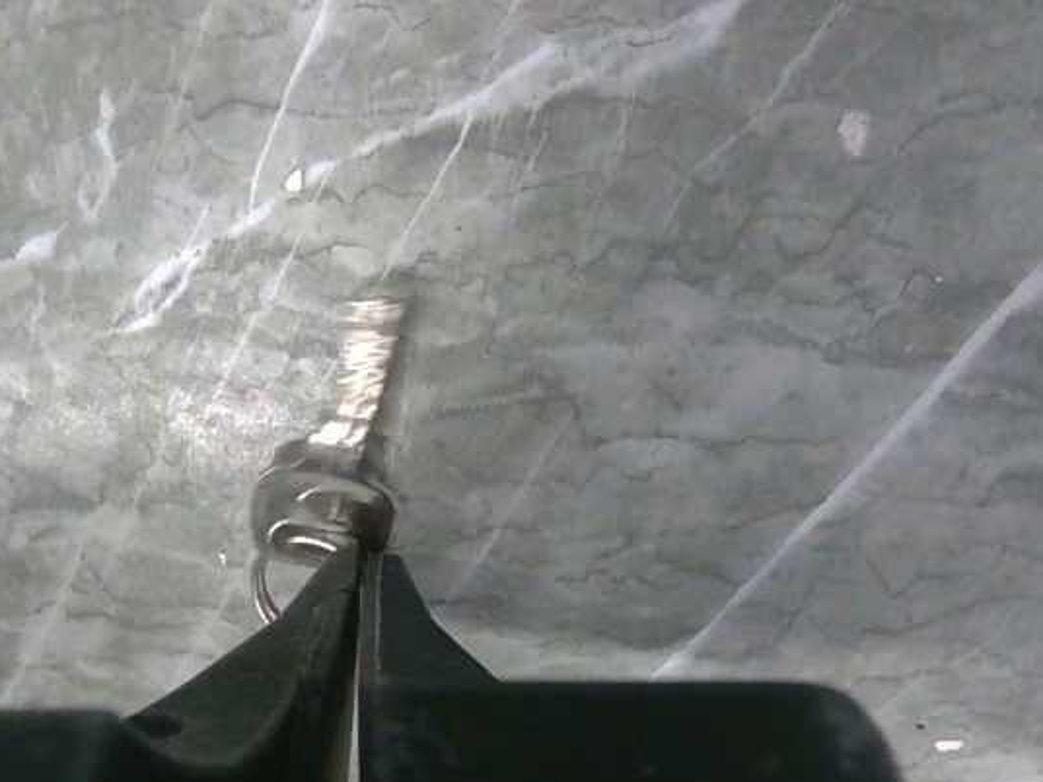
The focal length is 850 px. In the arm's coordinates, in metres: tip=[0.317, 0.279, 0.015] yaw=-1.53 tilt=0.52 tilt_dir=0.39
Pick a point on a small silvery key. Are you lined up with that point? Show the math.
Small silvery key: at (323, 500)
Spot straight below the gripper: (371, 558)
Offset right in the picture ≈ -0.008 m
Offset up in the picture ≈ 0.012 m
Picture right, in the arm's axes = (cos(yaw), sin(yaw)) = (cos(-1.53), sin(-1.53)) = (0.041, -0.999)
Picture up, in the arm's axes = (-sin(yaw), cos(yaw)) = (0.999, 0.041)
Move = offset right · picture right + offset up · picture up = -0.008 · (0.041, -0.999) + 0.012 · (0.999, 0.041) = (0.012, 0.008) m
New position = tip + move = (0.317, 0.279) + (0.012, 0.008) = (0.329, 0.287) m
Distance to move = √(0.012² + 0.008²) = 0.014 m
Lined up (within 0.02 m)? 0.014 < 0.02, so yes
